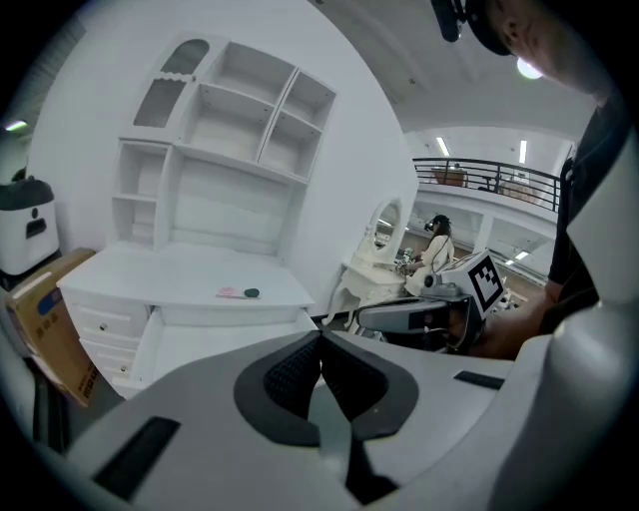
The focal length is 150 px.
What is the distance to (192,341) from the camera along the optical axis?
0.36 metres

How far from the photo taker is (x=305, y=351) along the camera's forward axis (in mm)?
79

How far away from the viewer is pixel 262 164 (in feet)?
2.09

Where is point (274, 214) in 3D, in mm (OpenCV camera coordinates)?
(-305, -290, 988)

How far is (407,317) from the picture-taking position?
146 millimetres

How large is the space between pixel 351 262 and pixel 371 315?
1424mm

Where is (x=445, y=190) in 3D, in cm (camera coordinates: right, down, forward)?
(318.3, -166.5, 294.4)

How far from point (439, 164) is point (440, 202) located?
1236mm

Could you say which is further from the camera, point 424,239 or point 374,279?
point 424,239

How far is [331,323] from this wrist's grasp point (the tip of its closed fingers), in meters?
1.76

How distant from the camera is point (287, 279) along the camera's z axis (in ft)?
2.49

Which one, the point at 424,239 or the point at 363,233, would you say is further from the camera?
the point at 424,239

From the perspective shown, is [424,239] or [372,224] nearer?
[372,224]

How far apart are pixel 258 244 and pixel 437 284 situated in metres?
1.01

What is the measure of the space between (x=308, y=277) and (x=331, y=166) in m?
0.95

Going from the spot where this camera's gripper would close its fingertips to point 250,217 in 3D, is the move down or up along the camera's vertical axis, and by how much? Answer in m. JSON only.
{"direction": "up", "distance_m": 0.309}

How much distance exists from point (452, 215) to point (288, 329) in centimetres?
519.4

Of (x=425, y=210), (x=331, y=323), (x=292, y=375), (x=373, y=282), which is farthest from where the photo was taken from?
(x=425, y=210)

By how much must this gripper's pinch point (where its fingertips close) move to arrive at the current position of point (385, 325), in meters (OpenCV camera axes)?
(0.068, 0.025, 0.043)

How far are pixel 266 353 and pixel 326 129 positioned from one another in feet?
3.34

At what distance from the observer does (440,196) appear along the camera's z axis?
312.3cm

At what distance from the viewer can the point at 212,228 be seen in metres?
0.81

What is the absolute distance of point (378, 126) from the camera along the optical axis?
3.747ft

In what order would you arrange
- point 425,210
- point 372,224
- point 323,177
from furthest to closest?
1. point 425,210
2. point 372,224
3. point 323,177

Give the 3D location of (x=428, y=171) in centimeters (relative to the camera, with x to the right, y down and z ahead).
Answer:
(318.0, -247.0, 345.1)

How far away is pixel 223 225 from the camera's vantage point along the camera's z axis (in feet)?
2.76

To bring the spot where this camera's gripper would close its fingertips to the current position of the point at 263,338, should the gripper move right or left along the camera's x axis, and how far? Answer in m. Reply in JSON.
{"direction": "left", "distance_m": 0.215}
